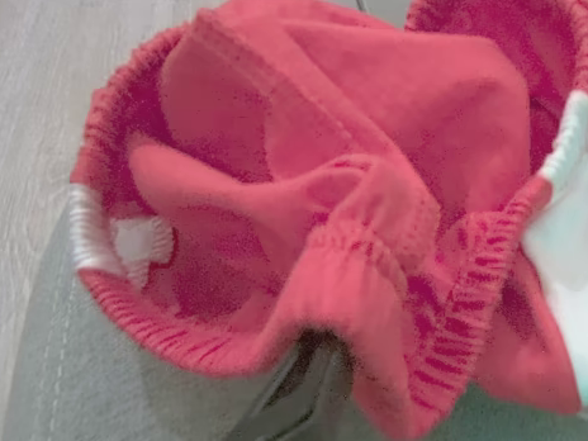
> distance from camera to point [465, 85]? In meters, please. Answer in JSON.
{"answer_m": 0.140}
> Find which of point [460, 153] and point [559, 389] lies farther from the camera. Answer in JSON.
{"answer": "point [460, 153]"}
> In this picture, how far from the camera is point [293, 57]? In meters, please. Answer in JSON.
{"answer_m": 0.139}
